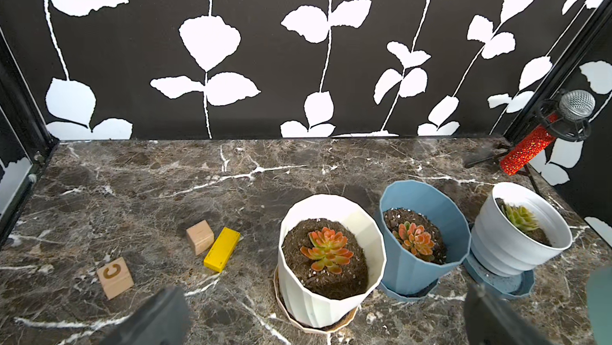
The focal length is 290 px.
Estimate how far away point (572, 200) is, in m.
0.791
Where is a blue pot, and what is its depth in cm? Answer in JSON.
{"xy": [411, 273], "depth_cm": 39.4}
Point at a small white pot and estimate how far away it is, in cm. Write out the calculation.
Pixel: (502, 248)
Opposite edges: (494, 273), (543, 198)
Size in pixels = sqrt((543 - 494)^2 + (273 - 198)^2) = 90 px
True size: about 15.7 cm
Distance = focal length * true size / size in pixels = 290 * 15.7 / 90 = 50.6 cm
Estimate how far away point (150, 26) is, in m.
0.477
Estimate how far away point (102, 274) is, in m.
0.365
